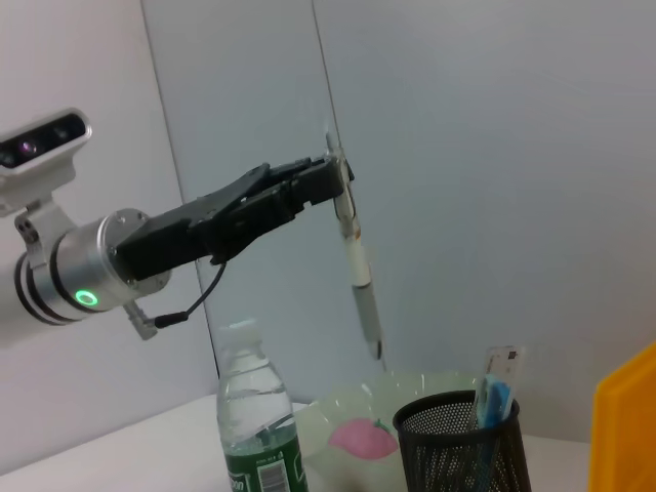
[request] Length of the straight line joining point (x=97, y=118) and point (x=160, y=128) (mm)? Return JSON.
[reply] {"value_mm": 101}
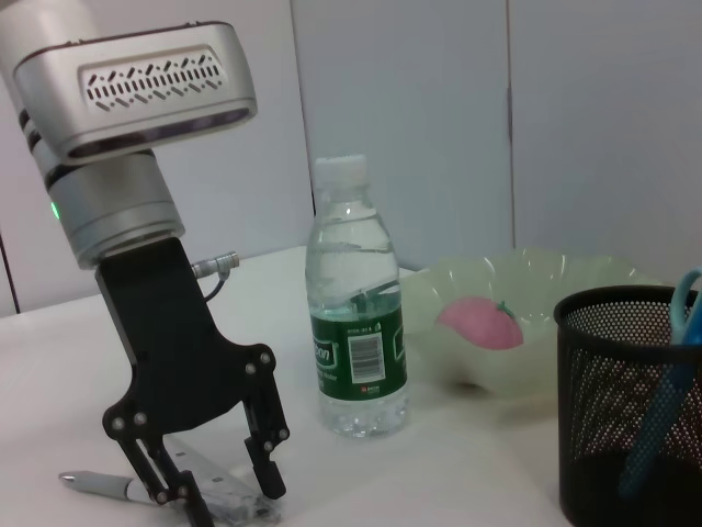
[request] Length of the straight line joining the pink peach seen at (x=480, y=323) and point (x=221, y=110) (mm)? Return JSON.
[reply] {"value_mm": 256}
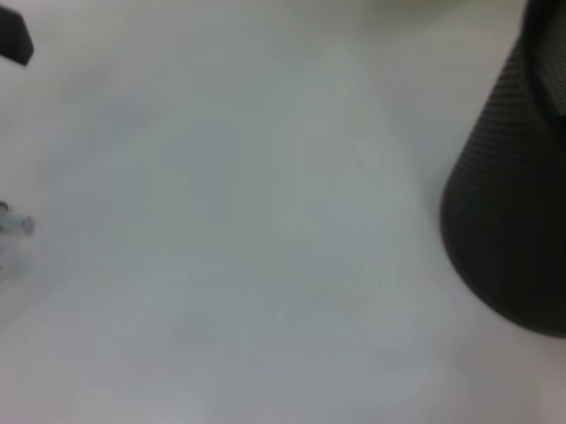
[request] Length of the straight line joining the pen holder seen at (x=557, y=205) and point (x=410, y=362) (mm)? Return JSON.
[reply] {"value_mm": 86}
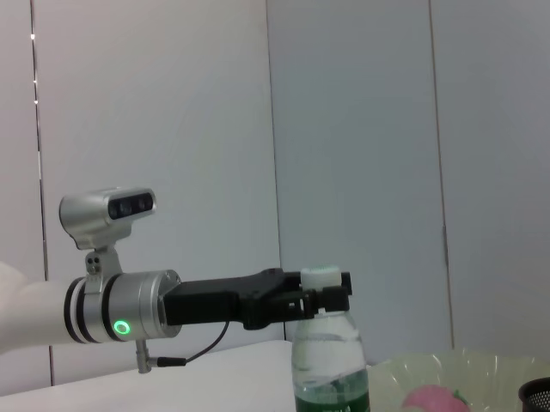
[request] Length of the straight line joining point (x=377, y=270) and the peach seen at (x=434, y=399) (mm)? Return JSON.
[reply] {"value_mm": 309}
